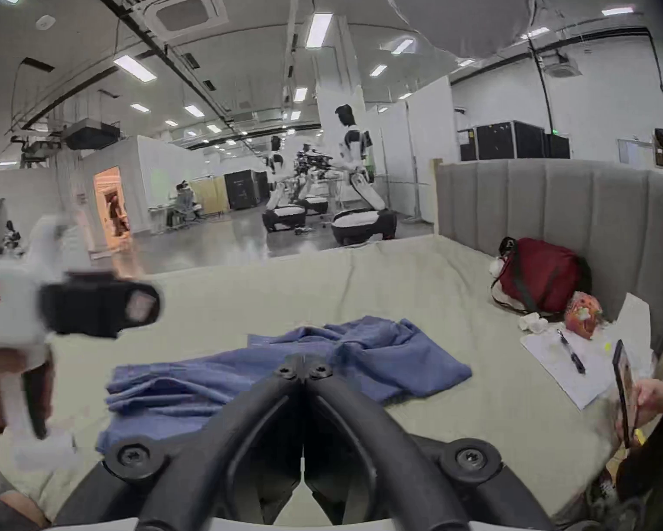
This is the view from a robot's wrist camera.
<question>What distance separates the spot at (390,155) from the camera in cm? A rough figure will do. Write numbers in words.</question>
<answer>Three hundred seventy-six centimetres</answer>
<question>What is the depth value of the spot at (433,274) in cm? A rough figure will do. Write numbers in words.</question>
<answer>Seventy-five centimetres</answer>
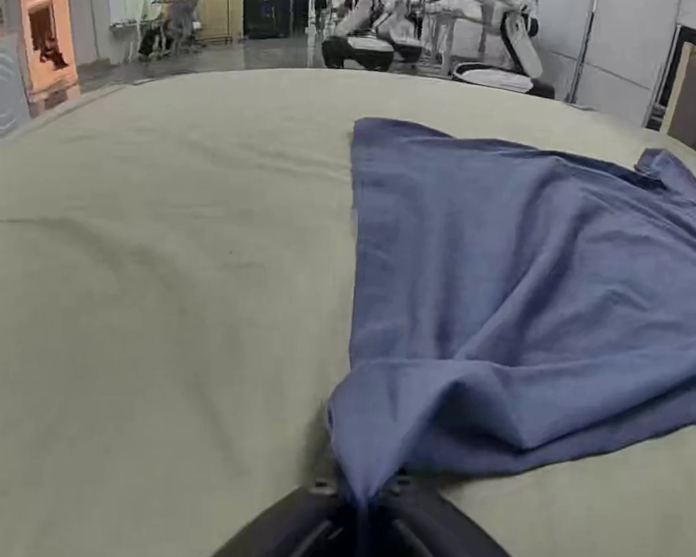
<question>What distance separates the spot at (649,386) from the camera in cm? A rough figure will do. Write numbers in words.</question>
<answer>Fifteen centimetres</answer>
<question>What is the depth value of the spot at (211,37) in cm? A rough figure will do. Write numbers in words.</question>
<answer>Six hundred fourteen centimetres</answer>
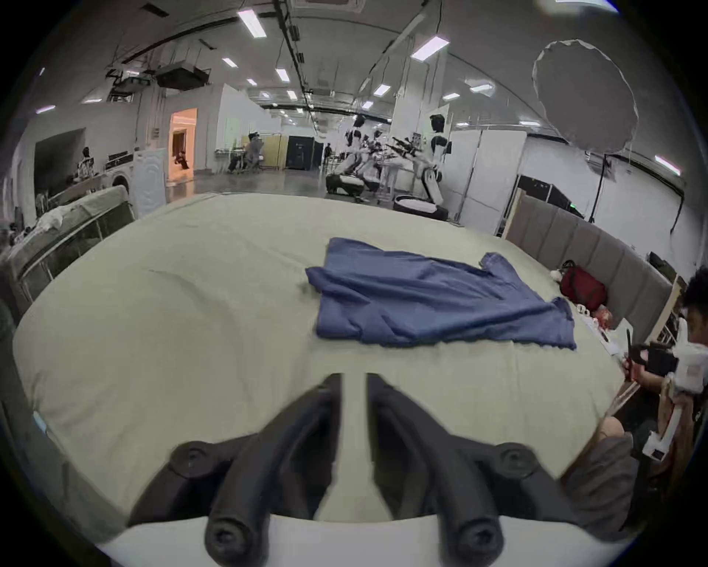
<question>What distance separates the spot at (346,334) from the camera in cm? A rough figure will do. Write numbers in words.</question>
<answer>Twenty-six centimetres</answer>
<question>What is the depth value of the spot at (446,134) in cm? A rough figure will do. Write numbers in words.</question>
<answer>Two hundred five centimetres</answer>
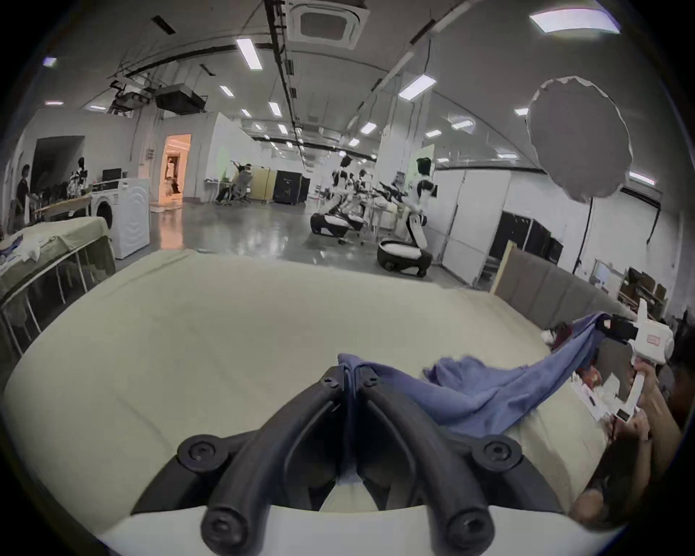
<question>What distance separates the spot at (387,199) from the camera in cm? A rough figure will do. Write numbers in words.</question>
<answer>Two hundred sixty-five centimetres</answer>
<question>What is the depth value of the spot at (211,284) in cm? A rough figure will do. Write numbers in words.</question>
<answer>Fifty-nine centimetres</answer>
